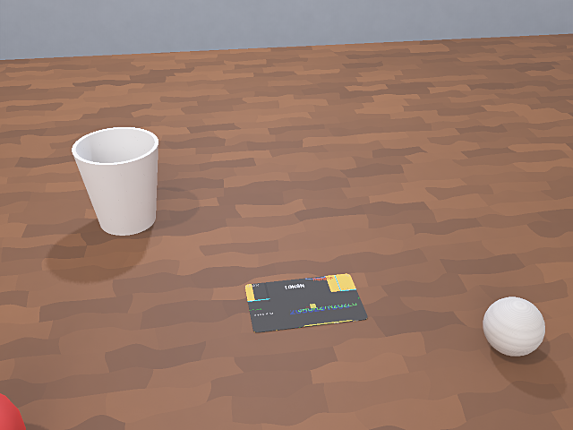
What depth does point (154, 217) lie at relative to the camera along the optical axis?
538 millimetres

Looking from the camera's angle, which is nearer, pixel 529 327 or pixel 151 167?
pixel 529 327

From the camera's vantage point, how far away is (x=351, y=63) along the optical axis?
0.916 metres

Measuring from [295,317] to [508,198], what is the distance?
0.903ft

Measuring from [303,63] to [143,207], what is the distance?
1.594 ft

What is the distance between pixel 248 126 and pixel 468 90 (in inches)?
12.84

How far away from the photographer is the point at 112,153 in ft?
1.757

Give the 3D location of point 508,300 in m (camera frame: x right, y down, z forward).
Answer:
(0.150, 0.058, 0.398)

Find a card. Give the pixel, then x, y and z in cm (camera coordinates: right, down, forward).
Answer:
(303, 303), at (1.3, 6.7, 44.9)

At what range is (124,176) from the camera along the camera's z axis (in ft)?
1.581

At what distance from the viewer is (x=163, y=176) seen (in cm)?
61.1

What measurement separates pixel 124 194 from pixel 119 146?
63 millimetres

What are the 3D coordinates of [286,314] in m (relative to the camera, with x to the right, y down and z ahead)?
(0.000, 0.074, 0.438)

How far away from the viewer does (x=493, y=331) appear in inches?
15.47

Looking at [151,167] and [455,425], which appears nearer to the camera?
[455,425]

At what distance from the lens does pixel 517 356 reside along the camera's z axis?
397 mm

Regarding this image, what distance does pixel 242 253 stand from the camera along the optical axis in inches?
19.79

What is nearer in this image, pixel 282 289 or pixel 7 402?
pixel 7 402
